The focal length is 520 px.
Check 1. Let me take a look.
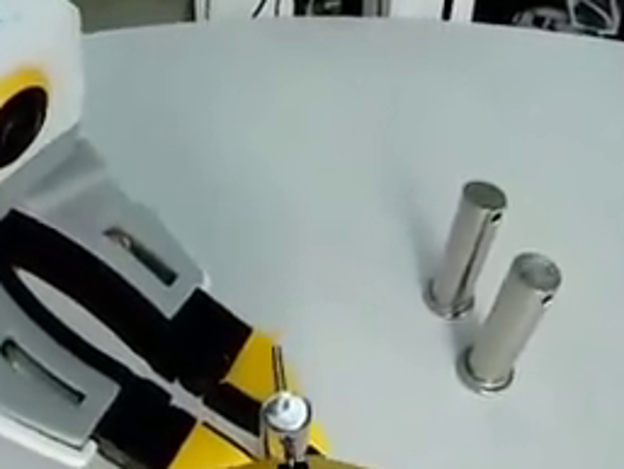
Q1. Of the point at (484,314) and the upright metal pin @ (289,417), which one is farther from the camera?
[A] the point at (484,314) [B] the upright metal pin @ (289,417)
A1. A

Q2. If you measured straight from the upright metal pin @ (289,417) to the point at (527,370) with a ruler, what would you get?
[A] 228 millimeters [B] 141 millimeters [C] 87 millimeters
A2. B

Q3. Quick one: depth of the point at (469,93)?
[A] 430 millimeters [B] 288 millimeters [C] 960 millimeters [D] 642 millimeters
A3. A

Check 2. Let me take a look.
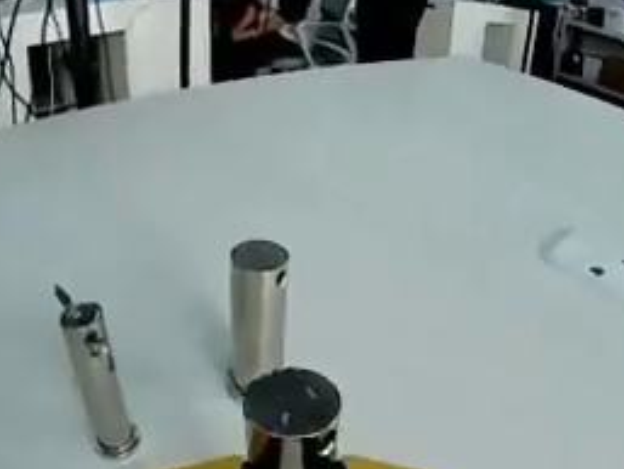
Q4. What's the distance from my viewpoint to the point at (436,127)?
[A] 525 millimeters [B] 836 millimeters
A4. A

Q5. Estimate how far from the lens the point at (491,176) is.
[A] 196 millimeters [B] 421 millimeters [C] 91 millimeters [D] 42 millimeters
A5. B

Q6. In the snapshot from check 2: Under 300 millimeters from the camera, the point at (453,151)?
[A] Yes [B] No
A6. B

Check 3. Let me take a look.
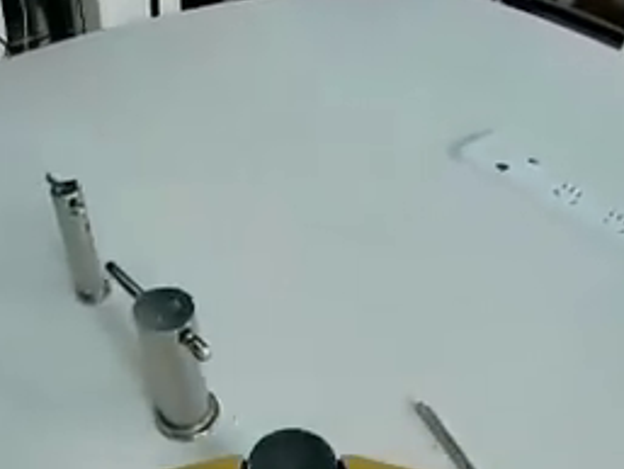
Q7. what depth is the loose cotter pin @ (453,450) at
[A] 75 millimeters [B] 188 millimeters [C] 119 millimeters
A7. B

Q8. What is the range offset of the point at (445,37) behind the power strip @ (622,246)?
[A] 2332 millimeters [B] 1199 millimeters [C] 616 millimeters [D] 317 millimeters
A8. D

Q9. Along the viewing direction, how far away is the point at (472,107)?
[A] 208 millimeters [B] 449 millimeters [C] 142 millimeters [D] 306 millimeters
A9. B

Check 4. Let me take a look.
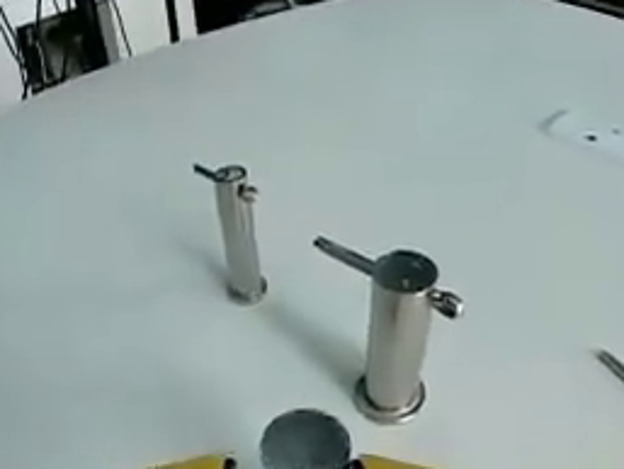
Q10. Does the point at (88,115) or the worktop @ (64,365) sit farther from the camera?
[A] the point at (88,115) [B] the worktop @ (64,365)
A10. A

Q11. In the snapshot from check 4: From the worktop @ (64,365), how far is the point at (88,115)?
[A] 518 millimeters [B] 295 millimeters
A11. B

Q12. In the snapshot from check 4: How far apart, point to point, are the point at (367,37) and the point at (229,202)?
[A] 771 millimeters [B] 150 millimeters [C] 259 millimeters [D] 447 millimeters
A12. D

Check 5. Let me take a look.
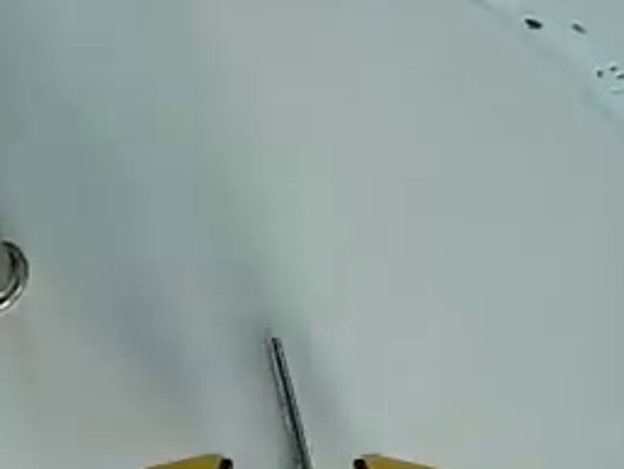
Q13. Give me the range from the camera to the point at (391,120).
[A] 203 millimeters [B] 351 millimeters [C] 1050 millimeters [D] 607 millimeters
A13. A

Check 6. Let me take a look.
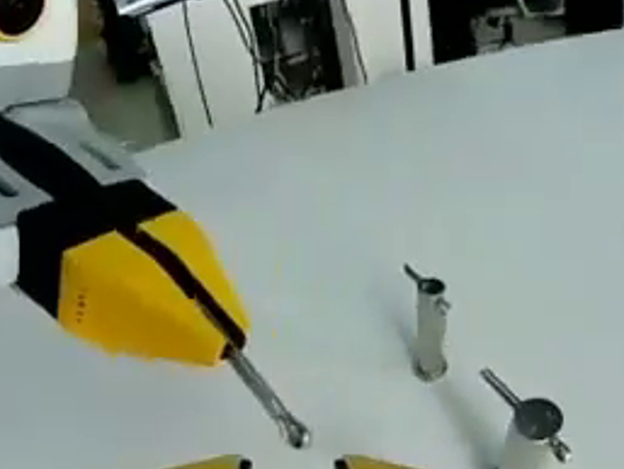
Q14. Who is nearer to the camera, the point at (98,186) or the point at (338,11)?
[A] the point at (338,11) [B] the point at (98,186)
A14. B

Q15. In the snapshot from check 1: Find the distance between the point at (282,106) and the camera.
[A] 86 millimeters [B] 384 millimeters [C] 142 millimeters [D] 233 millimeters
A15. B

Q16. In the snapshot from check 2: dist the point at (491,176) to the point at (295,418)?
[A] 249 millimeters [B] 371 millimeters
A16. B

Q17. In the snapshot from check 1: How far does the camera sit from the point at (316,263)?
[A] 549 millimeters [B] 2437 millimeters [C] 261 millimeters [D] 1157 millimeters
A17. C

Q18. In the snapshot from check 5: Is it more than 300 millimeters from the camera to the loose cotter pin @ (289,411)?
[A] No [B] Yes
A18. A

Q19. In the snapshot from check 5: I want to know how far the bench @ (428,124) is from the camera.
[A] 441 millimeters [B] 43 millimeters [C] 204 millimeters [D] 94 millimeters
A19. C

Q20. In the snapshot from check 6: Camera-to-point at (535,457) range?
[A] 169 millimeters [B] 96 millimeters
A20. A

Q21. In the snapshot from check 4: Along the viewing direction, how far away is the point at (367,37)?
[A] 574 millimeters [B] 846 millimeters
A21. A

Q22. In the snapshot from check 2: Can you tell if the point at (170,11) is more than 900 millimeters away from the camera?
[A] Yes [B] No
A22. A

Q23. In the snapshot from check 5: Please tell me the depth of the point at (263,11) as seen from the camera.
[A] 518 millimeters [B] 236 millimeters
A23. B

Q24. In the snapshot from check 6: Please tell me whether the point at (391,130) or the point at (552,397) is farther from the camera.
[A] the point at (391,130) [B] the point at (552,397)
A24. A

